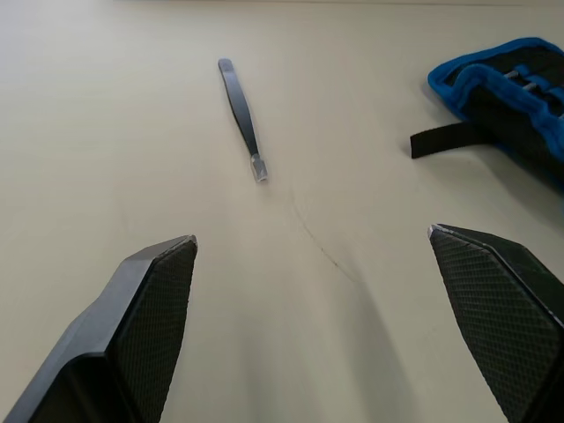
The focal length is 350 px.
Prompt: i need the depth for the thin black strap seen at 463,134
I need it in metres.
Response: 0.208 m.

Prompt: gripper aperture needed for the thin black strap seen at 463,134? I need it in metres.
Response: 0.014 m.

